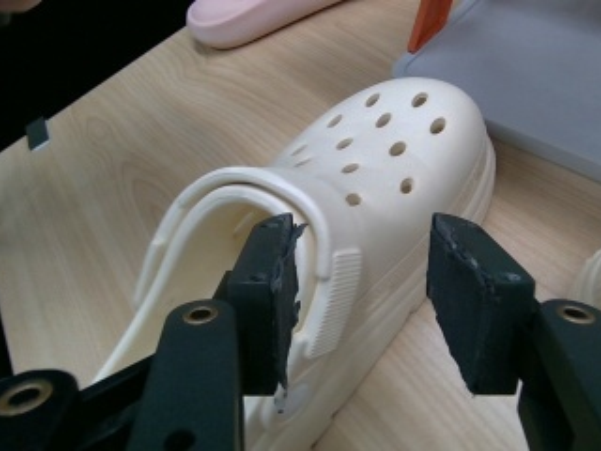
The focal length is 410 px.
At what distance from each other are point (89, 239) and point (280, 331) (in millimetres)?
279

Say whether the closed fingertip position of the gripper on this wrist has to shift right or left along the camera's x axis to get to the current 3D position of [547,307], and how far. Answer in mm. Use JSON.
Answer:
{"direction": "right", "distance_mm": 26}

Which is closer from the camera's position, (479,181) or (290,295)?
(290,295)

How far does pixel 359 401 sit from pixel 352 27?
30.9cm

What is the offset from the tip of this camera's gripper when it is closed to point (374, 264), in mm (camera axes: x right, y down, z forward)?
(13, 7, 49)

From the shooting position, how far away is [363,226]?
0.512ft

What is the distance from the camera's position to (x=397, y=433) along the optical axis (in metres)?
0.176

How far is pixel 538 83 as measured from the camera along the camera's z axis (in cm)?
24.4

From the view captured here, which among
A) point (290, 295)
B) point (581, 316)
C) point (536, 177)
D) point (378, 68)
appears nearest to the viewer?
point (581, 316)

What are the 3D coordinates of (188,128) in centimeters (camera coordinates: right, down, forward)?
(-9.3, -8.1, 34.9)

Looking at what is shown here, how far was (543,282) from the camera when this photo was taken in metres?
0.189

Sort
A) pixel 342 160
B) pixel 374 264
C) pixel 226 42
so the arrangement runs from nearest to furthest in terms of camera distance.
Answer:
1. pixel 374 264
2. pixel 342 160
3. pixel 226 42

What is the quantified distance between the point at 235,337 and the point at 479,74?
0.265m

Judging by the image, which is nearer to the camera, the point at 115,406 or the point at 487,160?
the point at 115,406

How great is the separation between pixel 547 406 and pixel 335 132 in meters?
0.156

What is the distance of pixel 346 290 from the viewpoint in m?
0.136

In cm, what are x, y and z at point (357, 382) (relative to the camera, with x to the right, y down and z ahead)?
(2.7, 7.3, 18.8)

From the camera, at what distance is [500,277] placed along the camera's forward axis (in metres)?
0.070

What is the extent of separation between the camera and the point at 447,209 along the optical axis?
0.178 metres

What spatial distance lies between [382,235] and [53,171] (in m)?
0.337

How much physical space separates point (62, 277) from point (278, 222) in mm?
260

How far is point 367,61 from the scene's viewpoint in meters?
0.325

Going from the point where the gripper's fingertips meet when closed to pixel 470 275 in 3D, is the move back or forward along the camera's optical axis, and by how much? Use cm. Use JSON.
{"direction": "back", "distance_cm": 3.6}

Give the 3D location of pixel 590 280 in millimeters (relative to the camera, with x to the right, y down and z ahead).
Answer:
(115, 22, 153)

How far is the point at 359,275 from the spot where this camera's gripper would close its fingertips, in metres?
0.033

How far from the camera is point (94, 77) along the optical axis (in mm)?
470

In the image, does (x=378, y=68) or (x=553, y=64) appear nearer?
(x=553, y=64)
